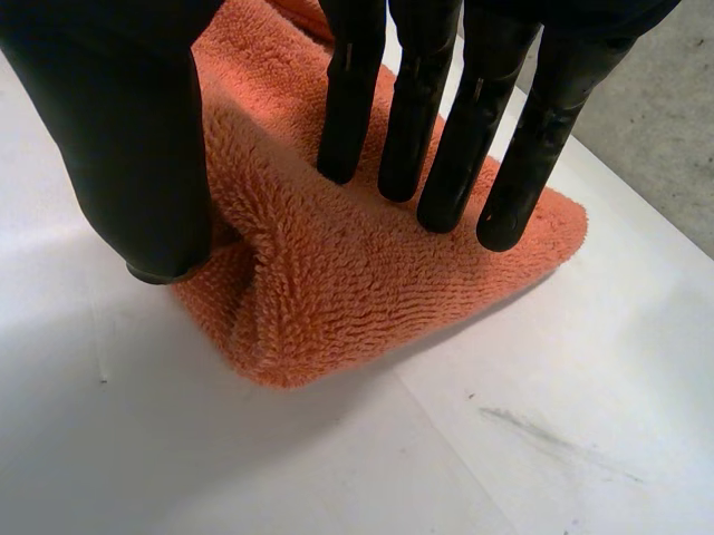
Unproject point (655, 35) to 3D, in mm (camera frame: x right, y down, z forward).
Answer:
(350, -265, 504)

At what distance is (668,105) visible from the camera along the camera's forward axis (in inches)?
20.08

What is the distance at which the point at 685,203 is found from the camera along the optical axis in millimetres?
520

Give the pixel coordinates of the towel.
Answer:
[335,278]

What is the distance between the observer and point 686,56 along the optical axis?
1.610 ft

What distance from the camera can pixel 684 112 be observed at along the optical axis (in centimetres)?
50.2

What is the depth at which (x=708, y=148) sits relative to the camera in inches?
19.51

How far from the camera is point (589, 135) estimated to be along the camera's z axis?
1.867 ft

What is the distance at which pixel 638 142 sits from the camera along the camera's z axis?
1.762 ft

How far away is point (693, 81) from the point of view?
0.491m
